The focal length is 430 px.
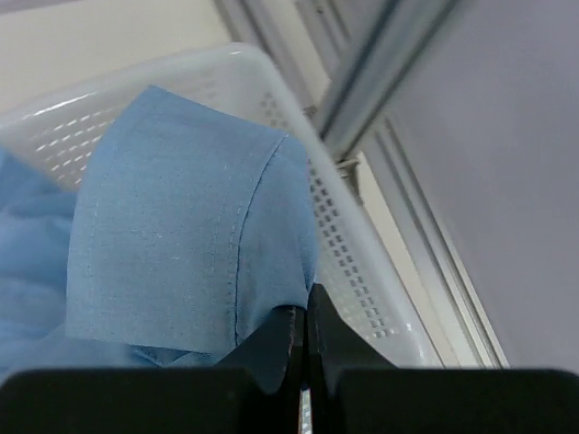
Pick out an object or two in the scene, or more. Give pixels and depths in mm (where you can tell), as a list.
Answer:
- blue shirt (174, 224)
- white basket (339, 266): 384 mm

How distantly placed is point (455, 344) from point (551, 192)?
0.207 metres

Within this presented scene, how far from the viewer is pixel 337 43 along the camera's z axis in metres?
0.537

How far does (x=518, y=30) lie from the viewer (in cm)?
33.9

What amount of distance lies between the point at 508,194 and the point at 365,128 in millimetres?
175

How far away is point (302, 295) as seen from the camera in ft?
0.420

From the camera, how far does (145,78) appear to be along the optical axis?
0.377m

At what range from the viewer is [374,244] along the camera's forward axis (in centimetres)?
35.2

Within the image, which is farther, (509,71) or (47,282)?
(509,71)

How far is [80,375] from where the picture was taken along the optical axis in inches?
1.38

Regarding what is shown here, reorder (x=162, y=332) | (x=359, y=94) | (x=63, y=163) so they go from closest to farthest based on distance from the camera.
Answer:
1. (x=162, y=332)
2. (x=359, y=94)
3. (x=63, y=163)

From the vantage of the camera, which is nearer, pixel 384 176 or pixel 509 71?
pixel 509 71

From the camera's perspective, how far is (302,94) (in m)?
0.515

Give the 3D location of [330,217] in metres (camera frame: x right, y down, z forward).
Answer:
(0.036, 0.001, 0.372)

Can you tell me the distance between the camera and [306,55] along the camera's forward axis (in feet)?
1.766

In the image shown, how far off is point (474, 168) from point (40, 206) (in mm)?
394

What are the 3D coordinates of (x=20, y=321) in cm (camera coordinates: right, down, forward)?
(-17.8, 6.9, 28.7)

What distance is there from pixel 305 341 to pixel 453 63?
1.314ft
